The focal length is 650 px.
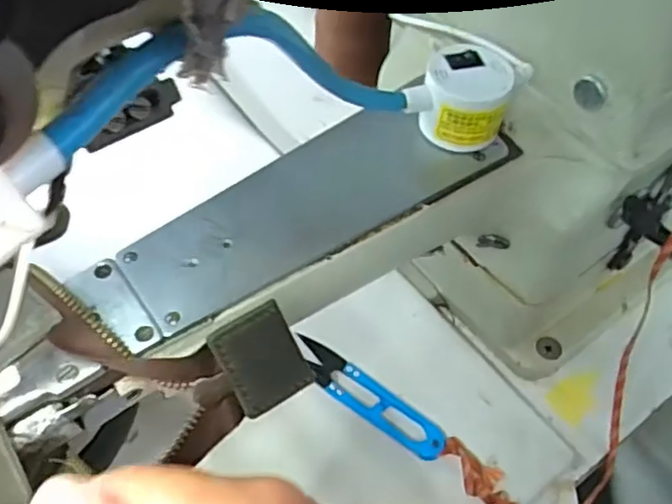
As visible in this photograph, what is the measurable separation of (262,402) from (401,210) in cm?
9.7

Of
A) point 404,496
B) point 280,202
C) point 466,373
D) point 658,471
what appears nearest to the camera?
point 280,202

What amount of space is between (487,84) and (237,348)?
5.77 inches

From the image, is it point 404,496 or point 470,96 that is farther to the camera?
point 404,496

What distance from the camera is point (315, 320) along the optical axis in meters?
0.388

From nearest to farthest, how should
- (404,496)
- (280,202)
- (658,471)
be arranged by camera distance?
(280,202)
(404,496)
(658,471)

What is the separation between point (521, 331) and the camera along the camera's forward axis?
1.250 ft

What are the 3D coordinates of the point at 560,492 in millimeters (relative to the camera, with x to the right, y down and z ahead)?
(122, 131, 358)

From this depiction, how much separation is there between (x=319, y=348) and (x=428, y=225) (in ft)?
0.420

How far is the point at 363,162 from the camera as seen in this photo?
281 mm

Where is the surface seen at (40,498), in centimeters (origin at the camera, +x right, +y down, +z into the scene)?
(-8.3, 6.9, 18.3)

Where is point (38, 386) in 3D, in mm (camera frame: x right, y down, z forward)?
(-100, 45, 219)

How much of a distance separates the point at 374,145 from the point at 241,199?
0.065 meters

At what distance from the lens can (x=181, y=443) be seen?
8.67 inches

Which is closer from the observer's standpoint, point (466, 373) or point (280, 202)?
point (280, 202)

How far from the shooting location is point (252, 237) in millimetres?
258

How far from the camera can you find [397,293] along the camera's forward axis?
0.402 m

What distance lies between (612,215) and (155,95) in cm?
22.0

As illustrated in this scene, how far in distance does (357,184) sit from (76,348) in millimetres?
126

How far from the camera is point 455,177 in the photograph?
0.281 meters

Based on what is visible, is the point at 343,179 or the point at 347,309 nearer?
the point at 343,179

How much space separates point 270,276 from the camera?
250mm

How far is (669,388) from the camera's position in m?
0.389
